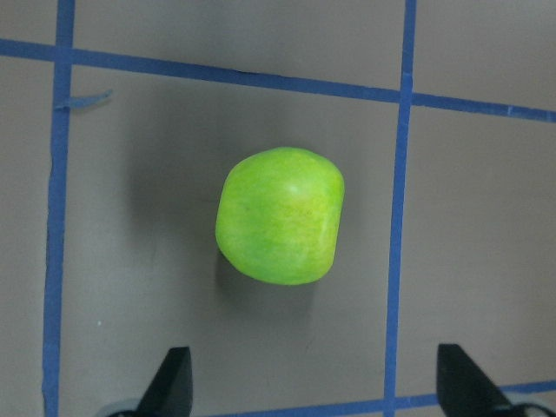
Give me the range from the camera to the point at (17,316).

246 millimetres from the camera.

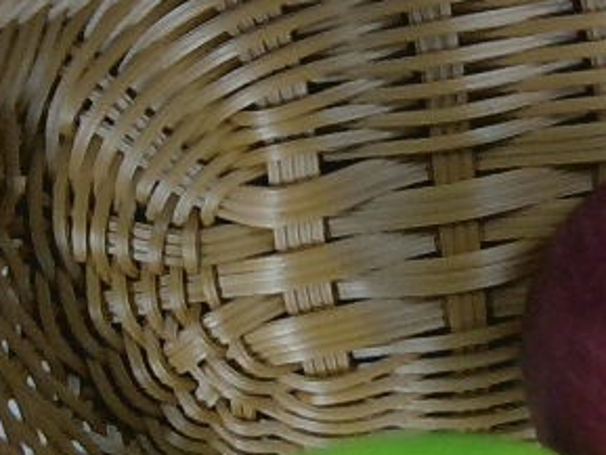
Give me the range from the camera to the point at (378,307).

206 millimetres from the camera.

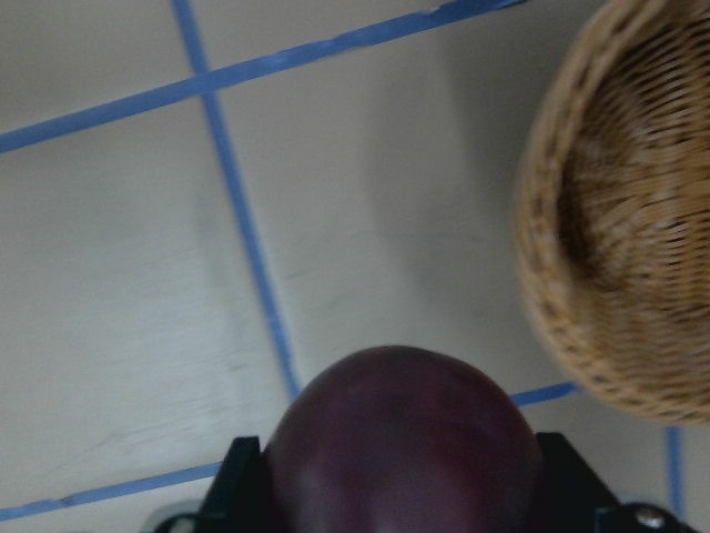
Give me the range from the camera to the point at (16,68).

278 millimetres from the camera.

